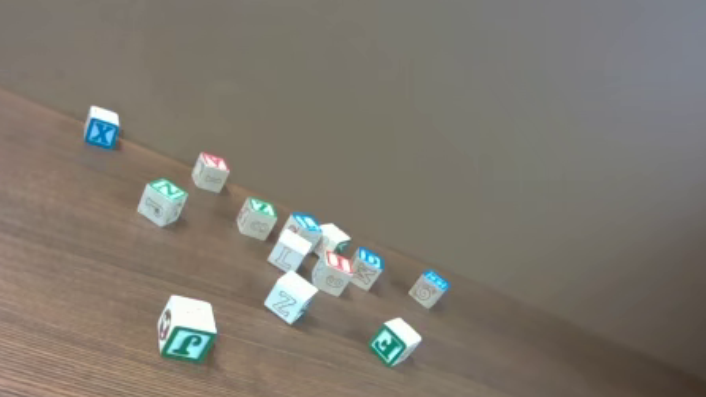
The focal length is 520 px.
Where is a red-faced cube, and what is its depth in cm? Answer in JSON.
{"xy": [331, 271], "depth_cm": 50.6}
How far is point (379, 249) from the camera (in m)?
0.678
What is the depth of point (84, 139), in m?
0.540
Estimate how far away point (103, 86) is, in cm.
56.0
